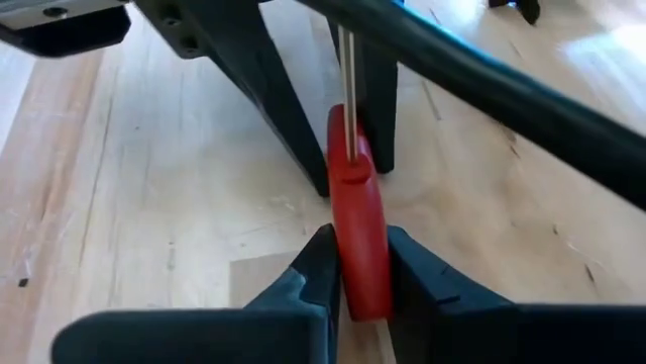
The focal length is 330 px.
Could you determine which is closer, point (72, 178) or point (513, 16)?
point (72, 178)

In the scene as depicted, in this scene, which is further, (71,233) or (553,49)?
(553,49)

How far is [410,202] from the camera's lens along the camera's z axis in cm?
10.8

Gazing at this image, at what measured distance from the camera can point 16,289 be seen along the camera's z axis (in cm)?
9.5

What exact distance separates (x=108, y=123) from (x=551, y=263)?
0.160 meters

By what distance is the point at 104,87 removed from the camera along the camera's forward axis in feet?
0.428

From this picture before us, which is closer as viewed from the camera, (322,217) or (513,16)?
(322,217)

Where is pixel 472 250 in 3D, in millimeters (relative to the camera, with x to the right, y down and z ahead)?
(45, 21, 101)

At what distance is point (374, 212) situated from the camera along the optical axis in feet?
0.290

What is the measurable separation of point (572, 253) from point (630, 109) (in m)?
0.069

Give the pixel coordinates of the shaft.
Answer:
(347, 91)

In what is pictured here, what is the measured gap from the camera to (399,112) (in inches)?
4.92

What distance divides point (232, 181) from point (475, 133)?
89 mm

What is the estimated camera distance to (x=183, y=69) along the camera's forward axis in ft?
0.441

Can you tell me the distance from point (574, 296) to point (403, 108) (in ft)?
0.268

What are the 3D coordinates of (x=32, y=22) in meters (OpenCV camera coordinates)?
(-0.087, -0.047, 0.095)

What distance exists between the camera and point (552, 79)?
0.435 feet

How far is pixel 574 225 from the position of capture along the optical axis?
104mm
